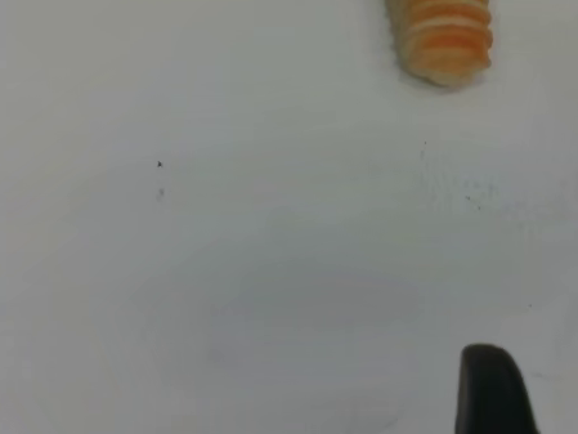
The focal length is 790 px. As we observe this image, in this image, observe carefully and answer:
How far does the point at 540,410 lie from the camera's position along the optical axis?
16.48 inches

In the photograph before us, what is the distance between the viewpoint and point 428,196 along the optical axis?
0.478 meters

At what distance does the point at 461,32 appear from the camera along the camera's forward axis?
0.485 m

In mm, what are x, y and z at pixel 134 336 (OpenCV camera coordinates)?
(-87, 68, 454)

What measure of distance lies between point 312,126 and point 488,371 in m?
0.402

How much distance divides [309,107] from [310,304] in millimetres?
135

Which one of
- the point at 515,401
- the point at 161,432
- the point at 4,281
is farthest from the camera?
the point at 4,281

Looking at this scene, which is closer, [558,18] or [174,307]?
[174,307]

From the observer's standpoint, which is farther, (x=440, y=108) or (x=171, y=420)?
(x=440, y=108)

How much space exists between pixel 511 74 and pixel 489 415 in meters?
0.446

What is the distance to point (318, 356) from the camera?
0.440 metres

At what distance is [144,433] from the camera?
16.94 inches

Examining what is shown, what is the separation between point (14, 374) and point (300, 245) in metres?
0.173

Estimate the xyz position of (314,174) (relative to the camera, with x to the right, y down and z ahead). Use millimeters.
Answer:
(16, -27, 490)

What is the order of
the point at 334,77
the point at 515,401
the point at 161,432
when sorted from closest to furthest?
the point at 515,401 → the point at 161,432 → the point at 334,77

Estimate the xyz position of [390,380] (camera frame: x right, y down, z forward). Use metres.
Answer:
(0.056, 0.090, 0.432)

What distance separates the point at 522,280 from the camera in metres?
0.450

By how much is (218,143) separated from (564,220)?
21.9 cm

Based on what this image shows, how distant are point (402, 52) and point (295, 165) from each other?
10.2 cm

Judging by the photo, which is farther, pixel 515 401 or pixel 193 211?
pixel 193 211

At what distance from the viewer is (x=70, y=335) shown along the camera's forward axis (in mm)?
457

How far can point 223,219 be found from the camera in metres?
0.481

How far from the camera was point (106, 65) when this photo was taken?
1.760ft
